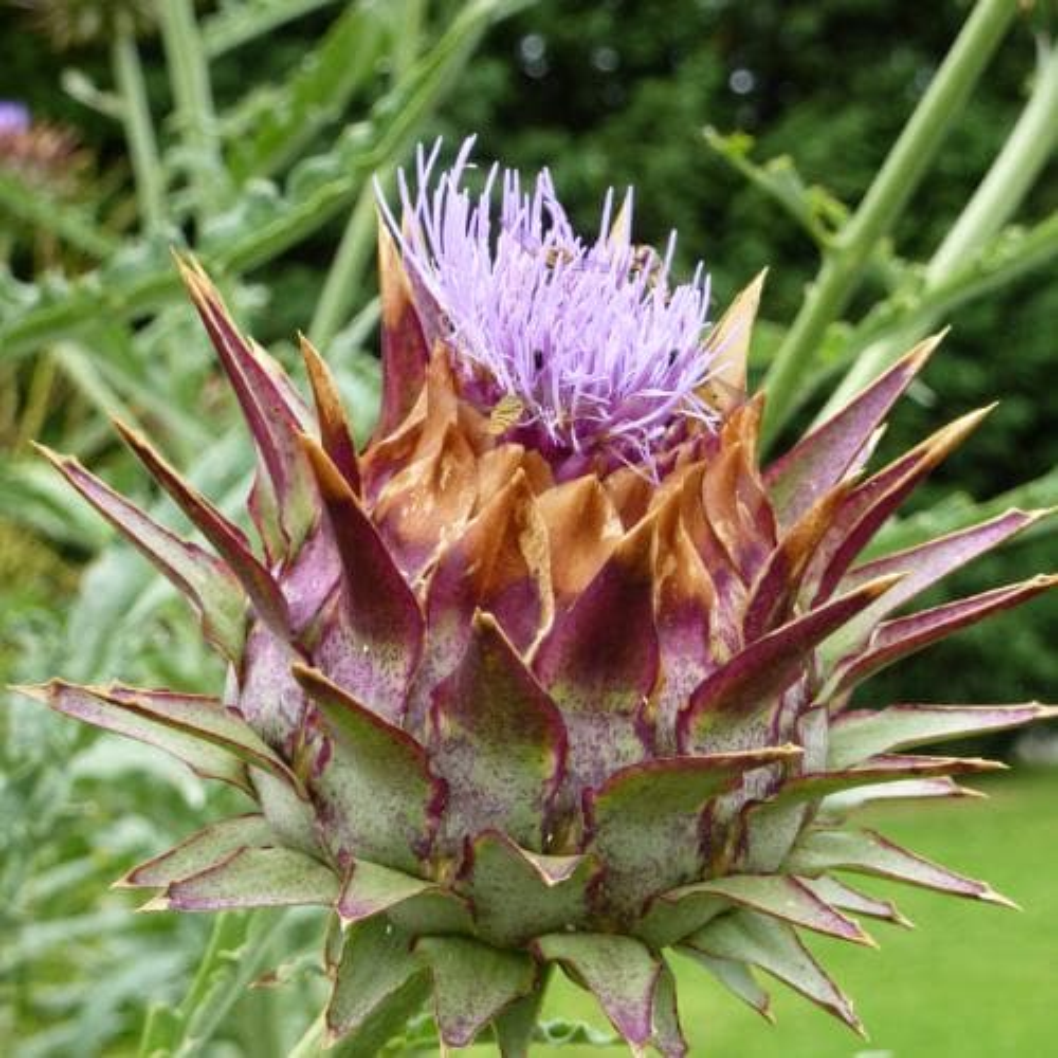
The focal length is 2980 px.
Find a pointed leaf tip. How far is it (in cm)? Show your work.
Location: (214, 532)
Opposite edges: (119, 420), (288, 631)
Span in pixels = √((288 - 119)² + (631 - 420)²) = 270 px
Actual span ≈ 3.5 cm
Depth = focal length · actual span / span in pixels = 2980 · 3.5 / 270 = 38.6 cm
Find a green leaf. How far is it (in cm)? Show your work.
Location: (750, 898)
Opposite edges: (652, 906), (858, 925)
Span in pixels = √((858 - 652)² + (925 - 906)²) = 207 px
Actual span ≈ 2.7 cm
Depth = focal length · actual span / span in pixels = 2980 · 2.7 / 207 = 38.9 cm
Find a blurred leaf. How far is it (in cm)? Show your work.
Location: (781, 185)
Opposite edges: (705, 128), (838, 227)
Span in pixels = √((838 - 705)² + (227 - 128)²) = 166 px
Actual span ≈ 3.0 cm
Depth = focal length · actual span / span in pixels = 2980 · 3.0 / 166 = 53.9 cm
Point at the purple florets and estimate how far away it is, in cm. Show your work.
Location: (557, 314)
Opposite edges: (400, 174), (684, 428)
Span in pixels = √((684 - 400)² + (428 - 174)²) = 381 px
Actual span ≈ 5.2 cm
Depth = focal length · actual span / span in pixels = 2980 · 5.2 / 381 = 40.7 cm
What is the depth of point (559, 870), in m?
0.374
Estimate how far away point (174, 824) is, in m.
0.632
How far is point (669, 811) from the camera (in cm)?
38.3
